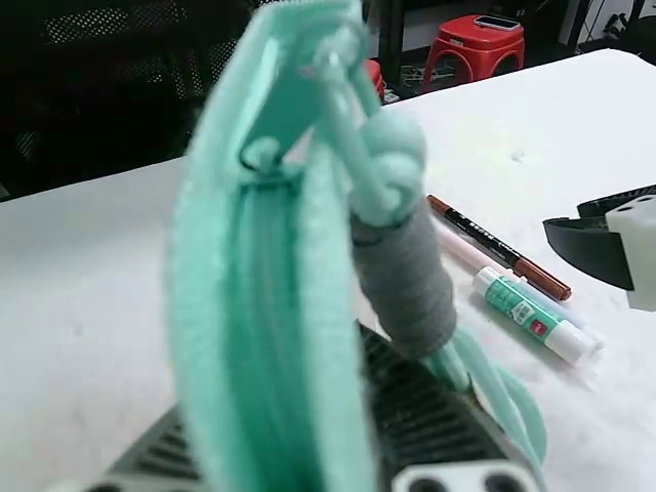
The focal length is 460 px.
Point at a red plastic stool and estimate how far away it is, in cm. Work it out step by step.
Location: (479, 46)
Edge pixels: (429, 57), (522, 37)
Span in the image = √((522 - 429)² + (57 - 37)²) = 95 px
Actual span ≈ 35.7 cm
Depth = focal length × actual span / span in the image = 460 × 35.7 / 95 = 172.9 cm
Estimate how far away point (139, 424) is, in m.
0.282
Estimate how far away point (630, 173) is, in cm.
45.5
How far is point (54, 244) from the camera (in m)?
0.408
